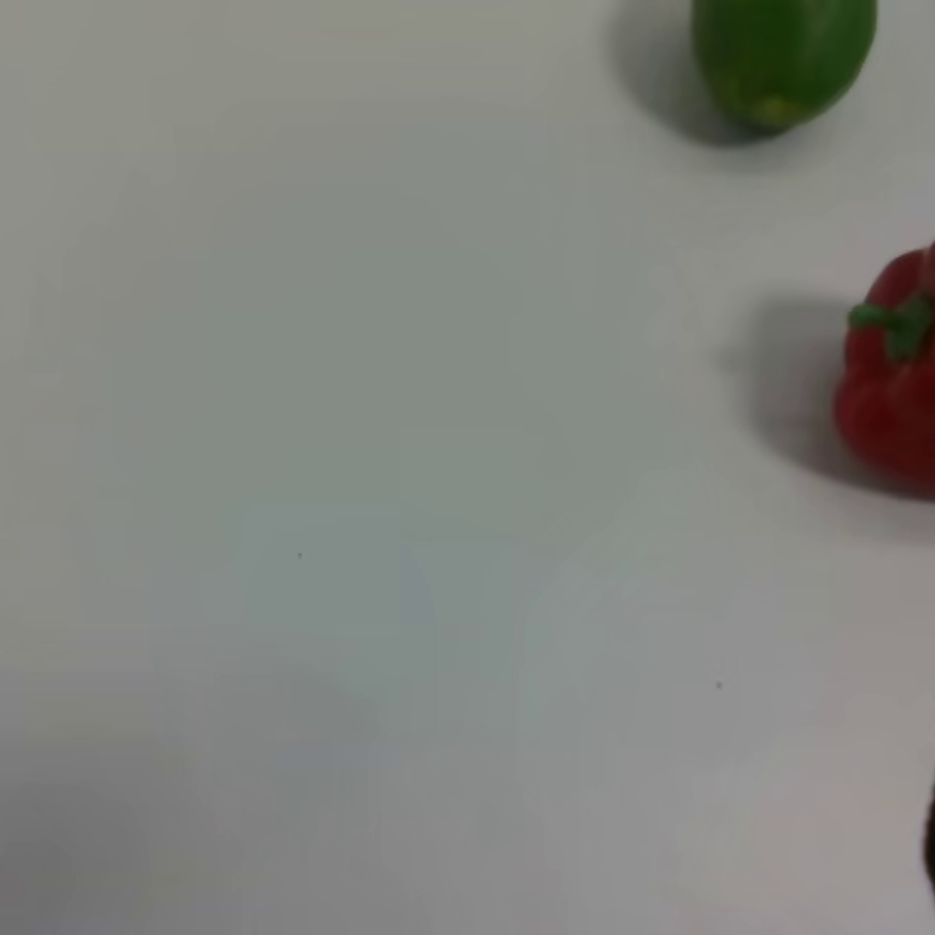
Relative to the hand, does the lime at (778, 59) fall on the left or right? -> Right
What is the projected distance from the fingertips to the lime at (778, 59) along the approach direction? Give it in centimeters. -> 34.9 centimeters
